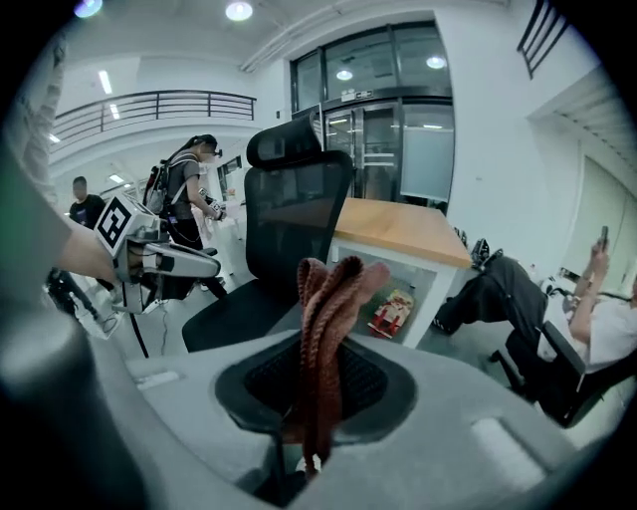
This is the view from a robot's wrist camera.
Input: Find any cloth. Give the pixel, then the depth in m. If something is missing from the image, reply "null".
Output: (x=324, y=324), 0.08 meters
